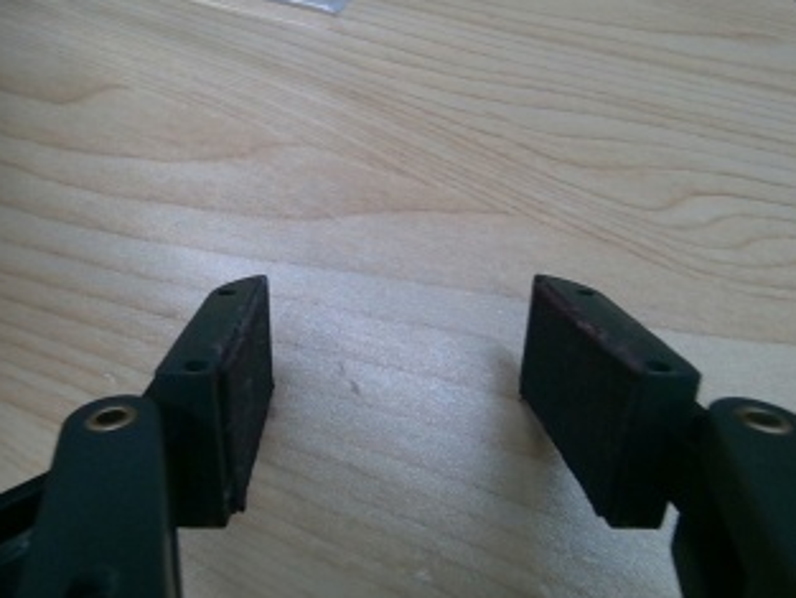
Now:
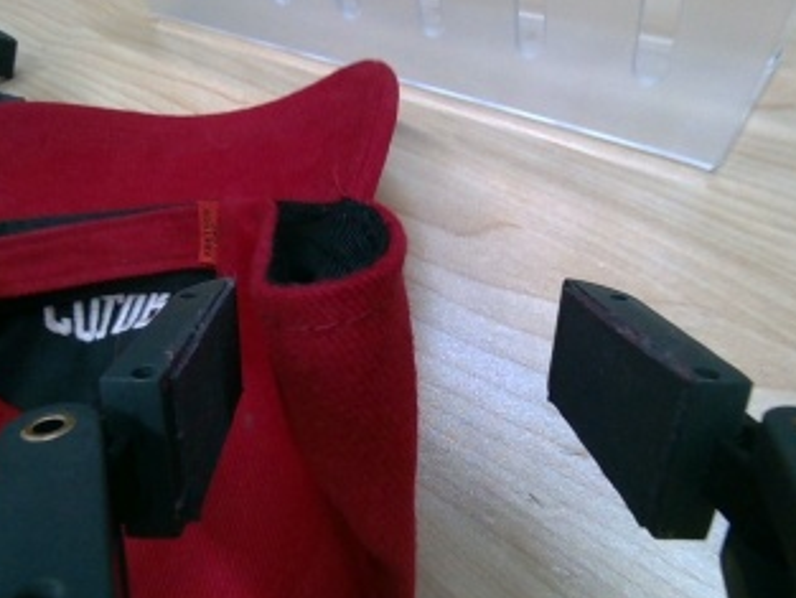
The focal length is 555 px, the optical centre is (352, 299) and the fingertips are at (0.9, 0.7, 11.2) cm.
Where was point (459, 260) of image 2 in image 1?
[54, 131]
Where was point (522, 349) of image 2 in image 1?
[114, 215]
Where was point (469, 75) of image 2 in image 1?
out of view
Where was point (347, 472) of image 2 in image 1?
out of view
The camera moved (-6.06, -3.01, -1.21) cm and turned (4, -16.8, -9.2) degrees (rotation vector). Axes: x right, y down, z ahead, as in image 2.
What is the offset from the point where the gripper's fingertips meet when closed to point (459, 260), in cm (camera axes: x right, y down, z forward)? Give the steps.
Same point in image 1: (54, 131)
Lens distortion: small
With the camera's turn undone = (54, 131) rotated by (-4, 16.8, 9.2) degrees = (266, 158)
Disparity in x = 266 - 459 = -193 px
Pixels from centre = 266 - 352 = -86 px
Depth = (focal length × move right - pixels from centre × move ahead) / disparity = (555 × (-6.06) - (-86) × (-1.21)) / (-193) = (-3363.3 - 104.06) / (-193) = -3467.36 / (-193) = 18.0 cm
Right of the camera = (x - centre x) × depth / focal length = (459 - 352) × 18.0 / 555 = 3.5 cm
Down from the camera = (y - centre y) × depth / focal length = (260 - 299) × 18.0 / 555 = -1.3 cm
From the fingertips = (right, down, depth) - fingertips = (3.5, -1.3, 18.0) - (0.9, 0.7, 11.2) = (2.6, -2.0, 6.8) cm
Between the fingers? no
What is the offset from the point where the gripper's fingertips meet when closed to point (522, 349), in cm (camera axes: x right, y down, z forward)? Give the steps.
Same point in image 1: (114, 215)
Lens distortion: small
With the camera's turn undone = (114, 215) rotated by (-4, 16.8, 9.2) degrees = (302, 238)
Disparity in x = 302 - 522 = -220 px
Pixels from centre = 302 - 352 = -50 px
Depth = (focal length × move right - pixels from centre × move ahead) / disparity = (555 × (-6.06) - (-50) × (-1.21)) / (-220) = (-3363.3 - 60.5) / (-220) = -3423.8 / (-220) = 15.6 cm
Right of the camera = (x - centre x) × depth / focal length = (522 - 352) × 15.6 / 555 = 4.8 cm
Down from the camera = (y - centre y) × depth / focal length = (349 - 299) × 15.6 / 555 = 1.4 cm
From the fingertips = (right, down, depth) - fingertips = (4.8, 1.4, 15.6) - (0.9, 0.7, 11.2) = (3.9, 0.7, 4.4) cm
Between the fingers? no
